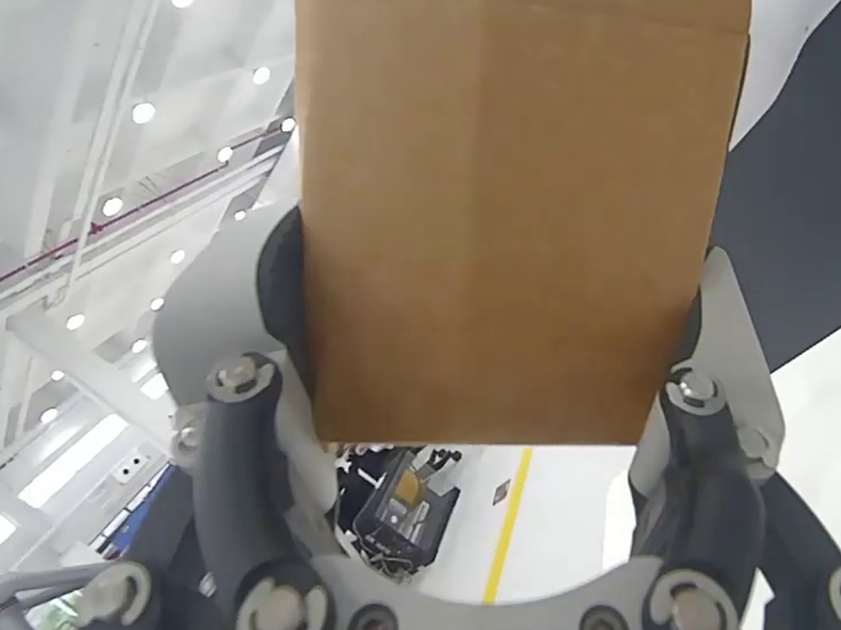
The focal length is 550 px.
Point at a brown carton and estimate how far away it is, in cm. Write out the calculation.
Pixel: (515, 136)
Endpoints: (302, 198), (715, 198)
Size in pixels = 715 - 302 = 413 px
Real size ≈ 7.8 cm
Depth = focal length · real size / size in pixels = 550 · 7.8 / 413 = 10.4 cm
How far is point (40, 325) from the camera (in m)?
5.061
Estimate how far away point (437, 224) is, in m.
0.102
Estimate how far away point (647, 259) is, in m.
0.104
